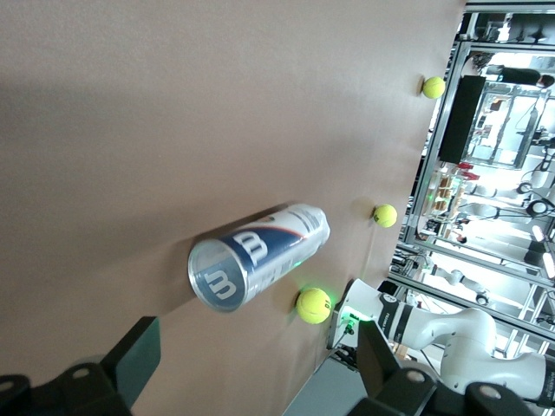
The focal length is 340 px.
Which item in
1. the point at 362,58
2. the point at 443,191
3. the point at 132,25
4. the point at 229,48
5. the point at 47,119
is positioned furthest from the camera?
the point at 443,191

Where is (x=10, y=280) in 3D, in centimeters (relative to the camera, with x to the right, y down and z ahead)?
(-16.7, 4.3, 20.7)

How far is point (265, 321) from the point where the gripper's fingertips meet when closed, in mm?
408

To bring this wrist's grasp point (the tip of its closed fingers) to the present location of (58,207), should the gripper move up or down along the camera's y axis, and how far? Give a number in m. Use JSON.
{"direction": "up", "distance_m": 0.065}

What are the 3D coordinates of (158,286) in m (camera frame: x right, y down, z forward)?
(-0.116, 0.071, 0.318)

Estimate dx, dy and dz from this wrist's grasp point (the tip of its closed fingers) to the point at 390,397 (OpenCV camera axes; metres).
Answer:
(0.042, -0.009, -0.069)

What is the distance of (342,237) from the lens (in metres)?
0.80

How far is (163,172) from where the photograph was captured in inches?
11.23

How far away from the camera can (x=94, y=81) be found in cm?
21.6

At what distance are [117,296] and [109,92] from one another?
16.3 cm

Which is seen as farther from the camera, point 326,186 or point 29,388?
point 326,186

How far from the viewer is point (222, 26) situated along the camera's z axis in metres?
0.29

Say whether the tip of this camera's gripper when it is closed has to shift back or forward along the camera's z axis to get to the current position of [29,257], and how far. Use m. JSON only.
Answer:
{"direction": "forward", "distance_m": 0.049}

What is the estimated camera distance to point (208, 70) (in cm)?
29.6

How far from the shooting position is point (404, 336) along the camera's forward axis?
903 mm

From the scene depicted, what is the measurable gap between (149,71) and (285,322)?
51.1 centimetres

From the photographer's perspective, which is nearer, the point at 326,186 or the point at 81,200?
the point at 81,200

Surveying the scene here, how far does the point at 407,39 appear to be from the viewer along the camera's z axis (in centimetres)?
78.6

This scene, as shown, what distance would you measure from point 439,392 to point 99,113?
0.24 metres

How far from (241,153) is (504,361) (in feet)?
2.73

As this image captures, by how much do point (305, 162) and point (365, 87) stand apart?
0.786 ft

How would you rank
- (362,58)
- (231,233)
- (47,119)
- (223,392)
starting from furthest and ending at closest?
(362,58), (223,392), (231,233), (47,119)

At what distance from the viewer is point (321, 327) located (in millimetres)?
862

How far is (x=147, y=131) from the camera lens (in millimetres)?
261

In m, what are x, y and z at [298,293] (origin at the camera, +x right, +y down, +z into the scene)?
(0.036, 0.158, 0.651)

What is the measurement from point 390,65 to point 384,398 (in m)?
0.78

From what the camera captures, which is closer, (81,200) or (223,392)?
(81,200)
